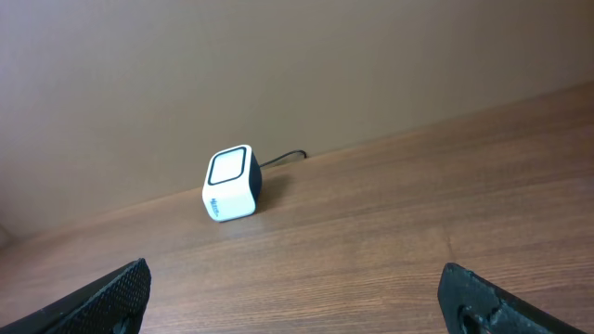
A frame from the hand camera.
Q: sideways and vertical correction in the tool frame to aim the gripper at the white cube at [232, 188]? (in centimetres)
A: 10.5 centimetres to the left, 17.2 centimetres down
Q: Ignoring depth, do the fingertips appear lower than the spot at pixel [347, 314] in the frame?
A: no
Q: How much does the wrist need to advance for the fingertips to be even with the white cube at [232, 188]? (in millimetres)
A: 368 millimetres
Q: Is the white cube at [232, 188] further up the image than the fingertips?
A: yes
